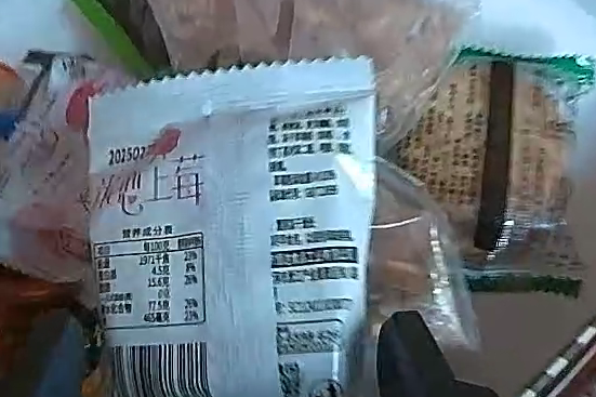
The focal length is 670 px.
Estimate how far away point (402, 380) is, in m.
0.10
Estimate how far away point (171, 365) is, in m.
0.12
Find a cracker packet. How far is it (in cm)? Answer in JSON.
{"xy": [233, 186], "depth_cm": 12.5}
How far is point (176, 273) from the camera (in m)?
0.12
